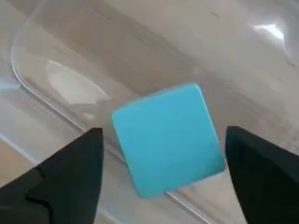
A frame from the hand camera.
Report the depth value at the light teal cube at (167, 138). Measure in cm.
9.9 centimetres.
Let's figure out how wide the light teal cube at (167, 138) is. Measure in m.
0.030 metres.
